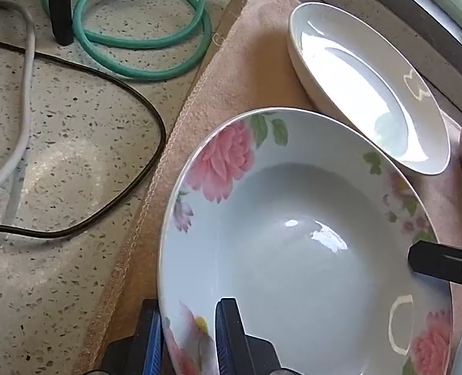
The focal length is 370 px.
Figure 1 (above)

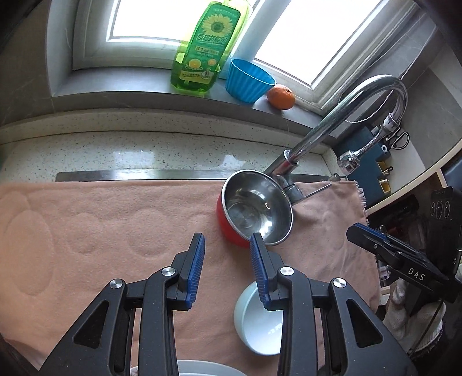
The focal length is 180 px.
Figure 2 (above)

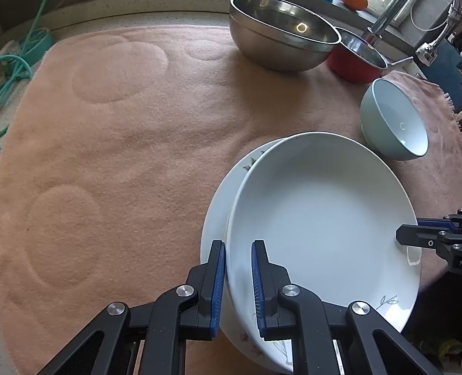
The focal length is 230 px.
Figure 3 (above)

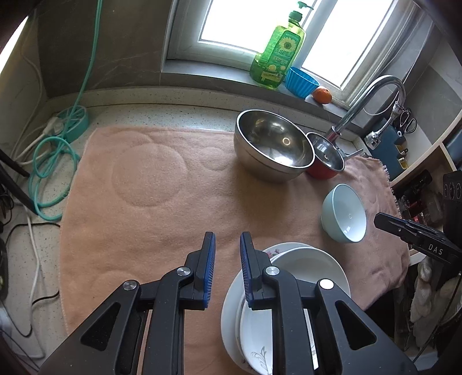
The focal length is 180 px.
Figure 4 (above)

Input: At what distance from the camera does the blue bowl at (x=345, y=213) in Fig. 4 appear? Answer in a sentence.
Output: The camera is separated from the blue bowl at (x=345, y=213) in Fig. 4 by 0.293 m.
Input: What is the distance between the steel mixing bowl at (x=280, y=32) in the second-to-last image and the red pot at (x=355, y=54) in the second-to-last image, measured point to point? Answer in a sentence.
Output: The red pot at (x=355, y=54) in the second-to-last image lies at a distance from the steel mixing bowl at (x=280, y=32) in the second-to-last image of about 0.136 m.
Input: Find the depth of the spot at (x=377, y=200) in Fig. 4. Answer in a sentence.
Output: The camera sees the spot at (x=377, y=200) in Fig. 4 at a depth of 0.419 m.
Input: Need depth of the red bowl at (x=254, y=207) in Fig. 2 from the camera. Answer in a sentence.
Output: The depth of the red bowl at (x=254, y=207) in Fig. 2 is 0.270 m.
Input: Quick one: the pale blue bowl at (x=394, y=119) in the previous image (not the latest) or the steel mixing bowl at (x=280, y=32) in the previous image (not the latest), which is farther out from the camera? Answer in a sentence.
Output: Seen from the camera, of the steel mixing bowl at (x=280, y=32) in the previous image (not the latest) and the pale blue bowl at (x=394, y=119) in the previous image (not the latest) the further one is the pale blue bowl.
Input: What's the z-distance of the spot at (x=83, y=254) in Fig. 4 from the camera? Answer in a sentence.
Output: Seen from the camera, the spot at (x=83, y=254) in Fig. 4 lies at a depth of 0.163 m.
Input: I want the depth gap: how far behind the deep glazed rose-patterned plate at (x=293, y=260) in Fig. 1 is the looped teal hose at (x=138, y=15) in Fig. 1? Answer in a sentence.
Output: The depth gap between the deep glazed rose-patterned plate at (x=293, y=260) in Fig. 1 and the farther looped teal hose at (x=138, y=15) in Fig. 1 is 0.101 m.
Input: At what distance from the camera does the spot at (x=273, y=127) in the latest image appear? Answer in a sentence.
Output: The photo places the spot at (x=273, y=127) in the latest image at a depth of 0.316 m.
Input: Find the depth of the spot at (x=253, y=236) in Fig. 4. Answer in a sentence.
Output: The range from the camera to the spot at (x=253, y=236) in Fig. 4 is 0.249 m.
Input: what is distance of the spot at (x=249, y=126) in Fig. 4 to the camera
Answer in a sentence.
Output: From where the picture was taken, the spot at (x=249, y=126) in Fig. 4 is about 0.298 m away.
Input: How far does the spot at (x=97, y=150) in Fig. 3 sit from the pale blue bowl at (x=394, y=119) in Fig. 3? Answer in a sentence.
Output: The spot at (x=97, y=150) in Fig. 3 lies at a distance from the pale blue bowl at (x=394, y=119) in Fig. 3 of about 0.354 m.
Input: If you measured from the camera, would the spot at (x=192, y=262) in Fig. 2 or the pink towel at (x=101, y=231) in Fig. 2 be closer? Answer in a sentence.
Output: Between the spot at (x=192, y=262) in Fig. 2 and the pink towel at (x=101, y=231) in Fig. 2, the one that comes first in depth is the spot at (x=192, y=262) in Fig. 2.
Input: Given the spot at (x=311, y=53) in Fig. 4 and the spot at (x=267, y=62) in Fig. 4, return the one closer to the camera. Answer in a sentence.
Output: Looking at the spot at (x=311, y=53) in Fig. 4 and the spot at (x=267, y=62) in Fig. 4, the camera sits closer to the spot at (x=267, y=62) in Fig. 4.
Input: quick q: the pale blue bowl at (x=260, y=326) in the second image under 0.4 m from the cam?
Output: Yes.
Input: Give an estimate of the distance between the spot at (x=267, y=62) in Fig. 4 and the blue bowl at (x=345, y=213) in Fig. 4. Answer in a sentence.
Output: distance from the spot at (x=267, y=62) in Fig. 4 to the blue bowl at (x=345, y=213) in Fig. 4 is roughly 0.403 m
